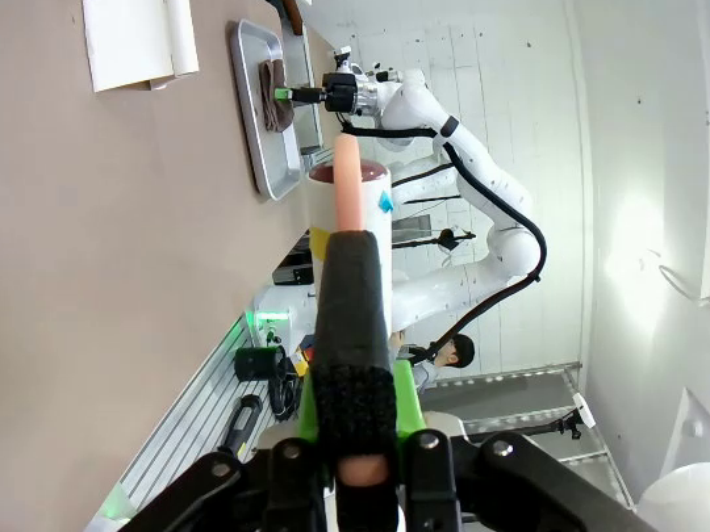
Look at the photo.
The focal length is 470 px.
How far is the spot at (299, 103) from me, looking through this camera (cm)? 98.6cm
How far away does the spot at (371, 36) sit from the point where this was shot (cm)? 384.9cm
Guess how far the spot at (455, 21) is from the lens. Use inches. 145.6in
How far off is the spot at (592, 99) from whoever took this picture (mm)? 3428mm
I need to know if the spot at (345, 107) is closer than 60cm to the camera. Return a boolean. false
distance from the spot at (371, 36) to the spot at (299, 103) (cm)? 332.4cm
